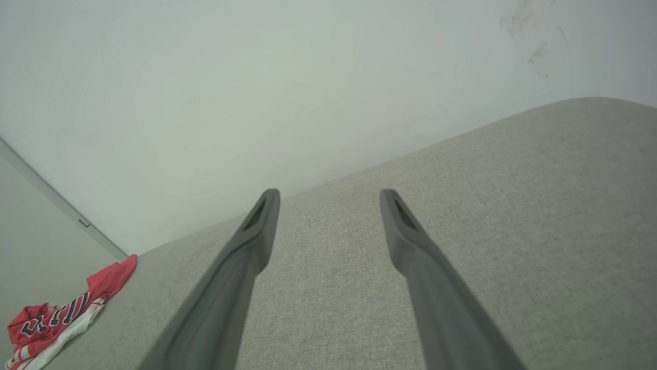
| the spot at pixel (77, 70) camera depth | 60.5cm |
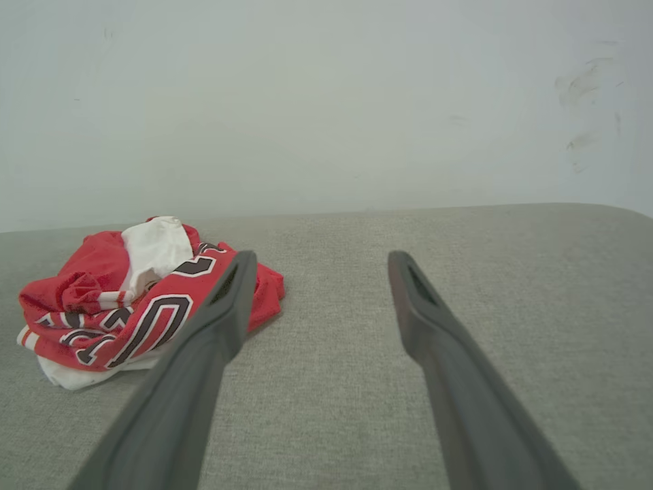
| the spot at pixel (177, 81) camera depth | 53.9cm |
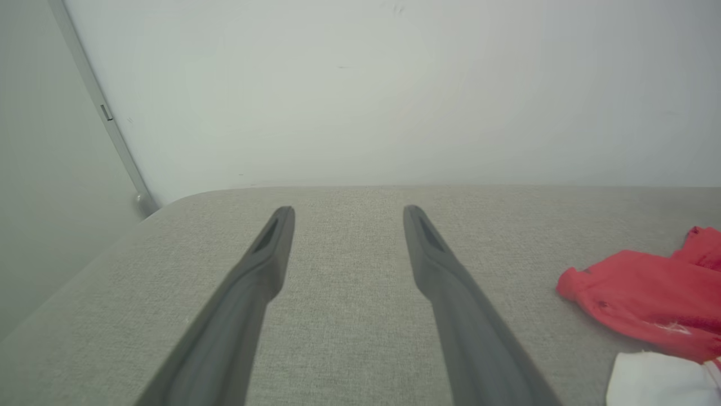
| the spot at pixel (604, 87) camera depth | 51.4cm |
